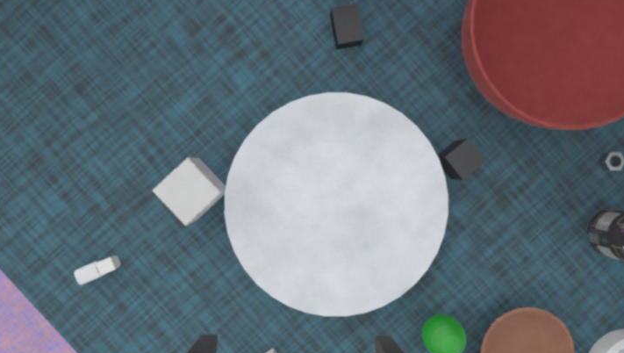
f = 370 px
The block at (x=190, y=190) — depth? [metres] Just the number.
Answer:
0.355
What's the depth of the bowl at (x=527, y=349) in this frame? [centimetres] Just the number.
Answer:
42.0
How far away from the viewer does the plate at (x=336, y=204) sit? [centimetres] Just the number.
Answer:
40.5
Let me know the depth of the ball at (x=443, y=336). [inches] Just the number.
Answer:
14.9
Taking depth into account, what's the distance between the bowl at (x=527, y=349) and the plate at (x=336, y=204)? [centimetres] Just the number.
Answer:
26.3
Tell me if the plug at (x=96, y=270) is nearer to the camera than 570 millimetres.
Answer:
Yes.
